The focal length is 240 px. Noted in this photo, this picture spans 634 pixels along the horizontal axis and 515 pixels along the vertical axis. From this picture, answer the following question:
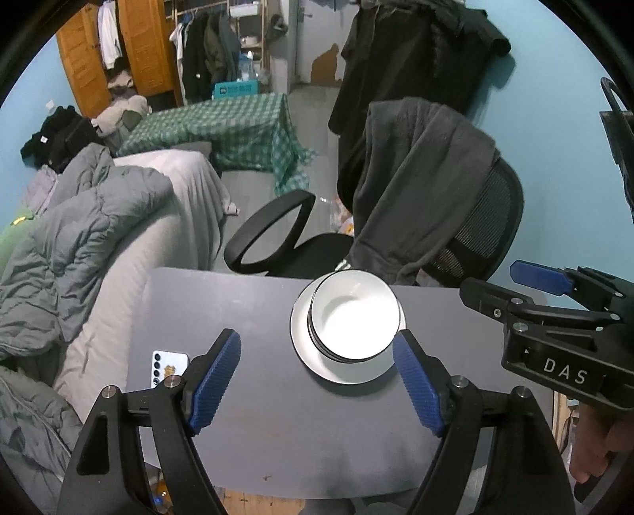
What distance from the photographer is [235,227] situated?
122.3 cm

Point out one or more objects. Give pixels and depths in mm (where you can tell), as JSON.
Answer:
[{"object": "grey table", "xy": [258, 428], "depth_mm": 292}, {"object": "black office chair", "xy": [468, 238], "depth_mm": 463}, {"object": "white plate", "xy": [341, 370], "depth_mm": 296}, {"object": "grey duvet", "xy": [79, 238]}, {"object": "phone", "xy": [169, 369], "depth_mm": 311}]

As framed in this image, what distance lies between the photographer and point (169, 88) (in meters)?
1.286

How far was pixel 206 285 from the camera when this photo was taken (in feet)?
1.263

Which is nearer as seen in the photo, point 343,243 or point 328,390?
point 328,390

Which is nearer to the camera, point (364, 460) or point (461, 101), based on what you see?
point (364, 460)

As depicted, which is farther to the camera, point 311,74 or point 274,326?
point 311,74

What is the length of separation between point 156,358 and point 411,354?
1.264 ft

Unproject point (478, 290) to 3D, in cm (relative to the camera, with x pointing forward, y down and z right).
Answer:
(11.0, 1.3, 8.8)

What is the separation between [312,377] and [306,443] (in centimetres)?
10.6

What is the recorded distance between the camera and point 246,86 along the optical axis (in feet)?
4.337

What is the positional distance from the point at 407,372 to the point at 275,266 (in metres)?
0.561

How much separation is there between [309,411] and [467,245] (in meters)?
0.465

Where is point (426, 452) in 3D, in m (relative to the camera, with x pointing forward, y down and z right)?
(0.278, 0.301, 0.178)

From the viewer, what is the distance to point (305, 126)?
1697mm

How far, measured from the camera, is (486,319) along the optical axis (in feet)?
1.273

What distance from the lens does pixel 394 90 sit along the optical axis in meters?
0.673

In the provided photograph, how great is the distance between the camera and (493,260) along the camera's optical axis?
40.5 centimetres
